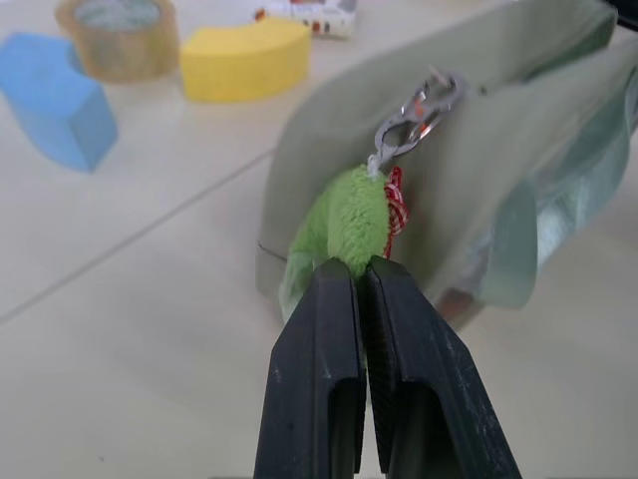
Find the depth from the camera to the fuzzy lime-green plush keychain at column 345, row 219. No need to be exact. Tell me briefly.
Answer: Maybe 0.10 m.
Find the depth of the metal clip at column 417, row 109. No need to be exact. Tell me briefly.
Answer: Maybe 0.11 m.
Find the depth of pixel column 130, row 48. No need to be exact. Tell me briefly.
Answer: Maybe 0.35 m.
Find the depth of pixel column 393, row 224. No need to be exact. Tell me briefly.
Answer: Maybe 0.11 m.
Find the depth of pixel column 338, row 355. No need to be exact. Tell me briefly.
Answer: Maybe 0.06 m.
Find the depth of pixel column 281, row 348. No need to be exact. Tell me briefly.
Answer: Maybe 0.07 m.
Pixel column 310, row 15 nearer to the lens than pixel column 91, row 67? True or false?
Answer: false
